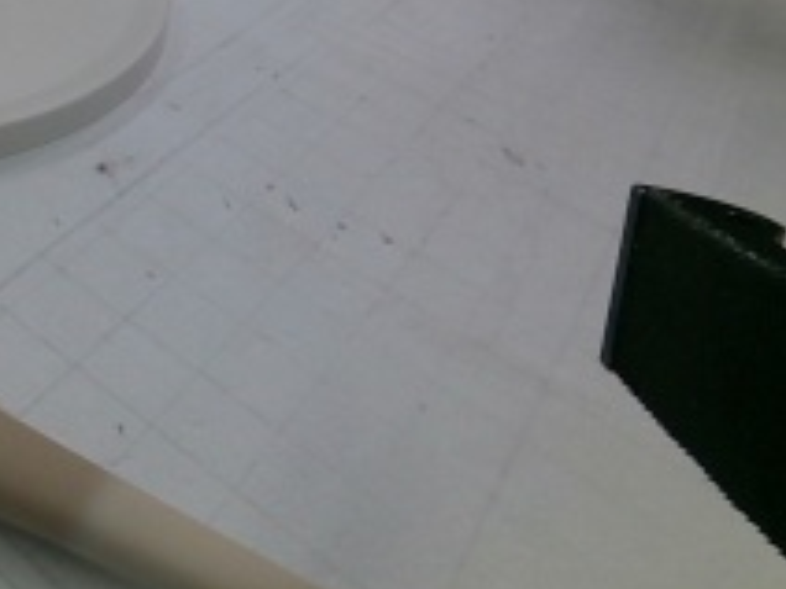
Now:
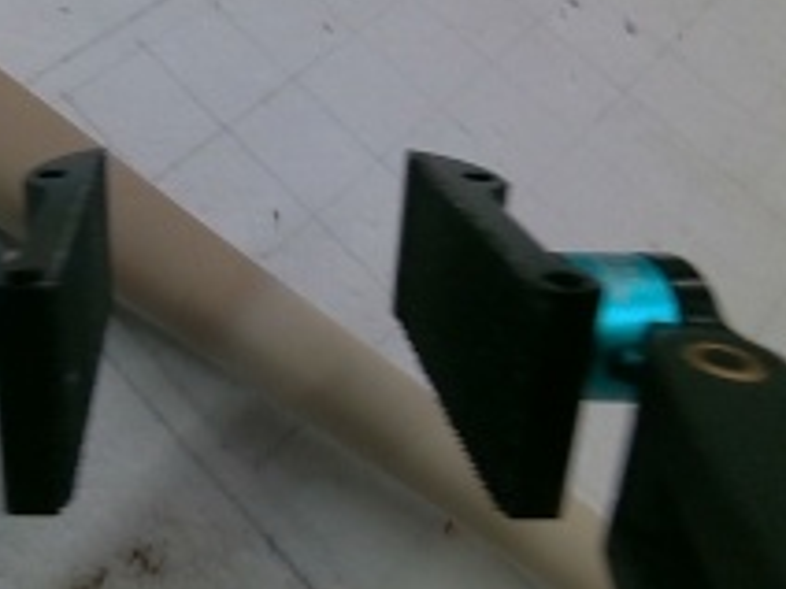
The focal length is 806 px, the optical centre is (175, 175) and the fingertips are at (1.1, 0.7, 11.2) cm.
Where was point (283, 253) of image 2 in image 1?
[128, 459]
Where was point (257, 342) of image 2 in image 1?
[106, 529]
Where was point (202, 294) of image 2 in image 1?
[59, 499]
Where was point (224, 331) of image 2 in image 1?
[76, 523]
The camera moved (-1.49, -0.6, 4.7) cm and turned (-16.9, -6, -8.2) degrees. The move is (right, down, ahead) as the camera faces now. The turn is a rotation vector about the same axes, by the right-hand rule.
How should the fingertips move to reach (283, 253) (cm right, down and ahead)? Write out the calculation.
Same point in image 1: (128, 459)
Lens distortion: small
Without the rotation = (128, 459) rotated by (16.9, 6, 8.2) degrees = (192, 208)
Disparity in x = 192 - 283 = -91 px
Pixels from centre = 192 - 175 = 17 px
Depth = (focal length · move right - pixels from centre · move ahead) / disparity = (806 · (-1.49) - 17 · 4.7) / (-91) = (-1200.94 - 79.9) / (-91) = -1280.84 / (-91) = 14.1 cm
Right of the camera = (x - centre x) · depth / focal length = (283 - 175) · 14.1 / 806 = 1.9 cm
Down from the camera = (y - centre y) · depth / focal length = (253 - 175) · 14.1 / 806 = 1.4 cm
Offset = (right, down, depth) - fingertips = (1.9, 1.4, 14.1) - (1.1, 0.7, 11.2) = (0.8, 0.7, 2.9) cm
Is that point where the fingertips would close? no
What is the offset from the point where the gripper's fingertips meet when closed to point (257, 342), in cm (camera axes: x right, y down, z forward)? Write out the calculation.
Same point in image 1: (106, 529)
Lens distortion: small
Without the rotation = (106, 529) rotated by (16.9, 6, 8.2) degrees = (163, 264)
Disparity in x = 163 - 257 = -94 px
Pixels from centre = 163 - 175 = -12 px
Depth = (focal length · move right - pixels from centre · move ahead) / disparity = (806 · (-1.49) - (-12) · 4.7) / (-94) = (-1200.94 - (-56.4)) / (-94) = -1144.54 / (-94) = 12.2 cm
Right of the camera = (x - centre x) · depth / focal length = (257 - 175) · 12.2 / 806 = 1.2 cm
Down from the camera = (y - centre y) · depth / focal length = (342 - 175) · 12.2 / 806 = 2.5 cm
Offset = (right, down, depth) - fingertips = (1.2, 2.5, 12.2) - (1.1, 0.7, 11.2) = (0.1, 1.8, 1.0) cm
Is that point where the fingertips would close? no
